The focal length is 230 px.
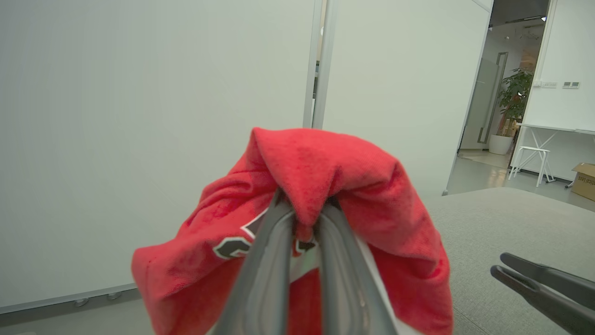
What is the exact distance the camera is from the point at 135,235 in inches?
24.88

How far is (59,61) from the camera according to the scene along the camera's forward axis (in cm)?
46.3

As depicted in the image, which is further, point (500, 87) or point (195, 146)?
point (500, 87)

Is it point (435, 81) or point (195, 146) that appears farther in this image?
point (435, 81)

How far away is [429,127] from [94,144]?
1301 mm

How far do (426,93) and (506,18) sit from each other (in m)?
3.999

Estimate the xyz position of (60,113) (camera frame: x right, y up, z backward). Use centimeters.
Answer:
(-54.0, 10.6, -48.8)

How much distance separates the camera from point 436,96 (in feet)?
3.552

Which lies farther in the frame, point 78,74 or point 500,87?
point 500,87

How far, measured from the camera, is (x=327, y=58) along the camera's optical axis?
77.5 centimetres

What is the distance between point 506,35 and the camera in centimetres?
379.9

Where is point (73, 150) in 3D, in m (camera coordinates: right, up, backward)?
(-0.534, 0.023, -0.518)

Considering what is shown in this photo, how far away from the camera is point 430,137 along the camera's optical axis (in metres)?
1.145

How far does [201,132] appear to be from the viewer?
64.7cm

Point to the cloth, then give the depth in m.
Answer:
[325, 171], 0.071 m

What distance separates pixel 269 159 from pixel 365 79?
0.887m

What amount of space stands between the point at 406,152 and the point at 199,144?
0.911 meters

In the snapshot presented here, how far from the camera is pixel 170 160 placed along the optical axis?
24.69 inches
